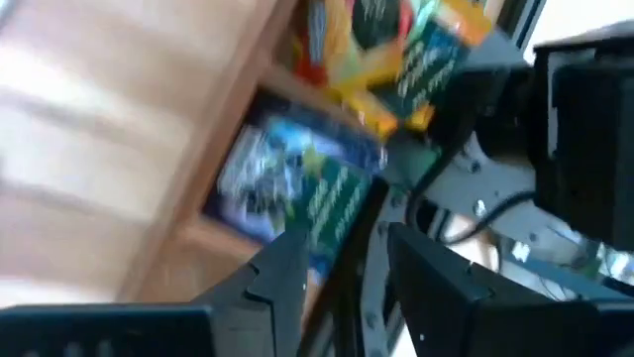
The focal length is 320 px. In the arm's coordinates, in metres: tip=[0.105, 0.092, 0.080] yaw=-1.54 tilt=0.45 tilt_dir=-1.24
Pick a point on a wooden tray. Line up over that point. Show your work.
Wooden tray: at (203, 238)
Going straight down, the gripper lands at: (301, 197)
Error right in the image ≈ -0.045 m
Error up in the image ≈ -0.017 m
Image right, in the arm's axes = (cos(yaw), sin(yaw)) = (cos(-1.54), sin(-1.54)) = (0.031, -1.000)
Image up, in the arm's axes = (-sin(yaw), cos(yaw)) = (1.000, 0.031)
Move = error right × image right + error up × image up = -0.045 × (0.031, -1.000) + (-0.017) × (1.000, 0.031) = (-0.018, 0.044) m
New position = tip + move = (0.105, 0.092) + (-0.018, 0.044) = (0.087, 0.136) m
Length of the move = √((-0.018)² + 0.044²) = 0.048 m
Lined up already (within 0.02 m)? 0.048 ≥ 0.02, so no
